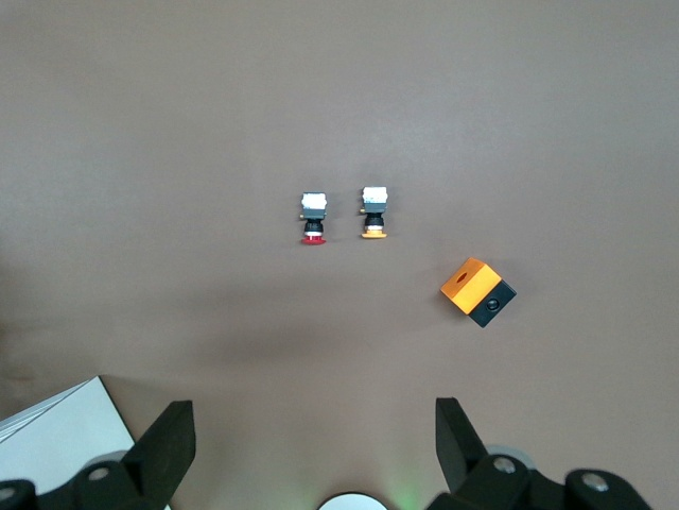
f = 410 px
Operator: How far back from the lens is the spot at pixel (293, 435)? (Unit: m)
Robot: Its depth is about 0.697m.
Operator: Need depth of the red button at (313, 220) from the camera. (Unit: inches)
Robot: Somewhere near 24.6in.
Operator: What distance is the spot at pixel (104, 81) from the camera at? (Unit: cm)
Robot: The camera is 61.8cm from the spot at pixel (104, 81).
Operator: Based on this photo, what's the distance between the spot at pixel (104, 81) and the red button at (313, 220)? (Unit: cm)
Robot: I get 38.2cm.
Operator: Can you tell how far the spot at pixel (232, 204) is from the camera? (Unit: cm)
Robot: Close to 64.3cm.
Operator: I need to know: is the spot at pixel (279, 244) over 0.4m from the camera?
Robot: Yes
